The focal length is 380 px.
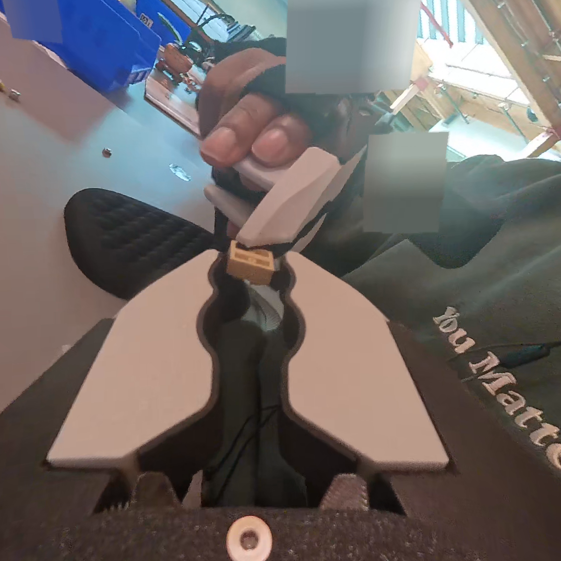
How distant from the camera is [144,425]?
0.066 m

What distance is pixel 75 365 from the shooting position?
77 millimetres

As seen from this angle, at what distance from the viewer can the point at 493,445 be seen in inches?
2.70

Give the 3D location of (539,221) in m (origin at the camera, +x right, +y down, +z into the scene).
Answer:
(0.182, -0.042, 0.282)

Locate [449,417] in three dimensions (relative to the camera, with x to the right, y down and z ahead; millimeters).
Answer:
(31, 26, 73)

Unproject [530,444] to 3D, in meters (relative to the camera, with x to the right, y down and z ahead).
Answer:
(0.118, 0.078, 0.189)

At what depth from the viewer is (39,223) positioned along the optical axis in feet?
0.885

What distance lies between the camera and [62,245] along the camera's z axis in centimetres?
27.1

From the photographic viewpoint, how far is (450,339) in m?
0.243

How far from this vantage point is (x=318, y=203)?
0.531 feet

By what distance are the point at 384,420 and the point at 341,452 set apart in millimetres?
11

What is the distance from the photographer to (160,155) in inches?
21.28

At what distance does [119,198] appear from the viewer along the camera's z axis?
1.093ft
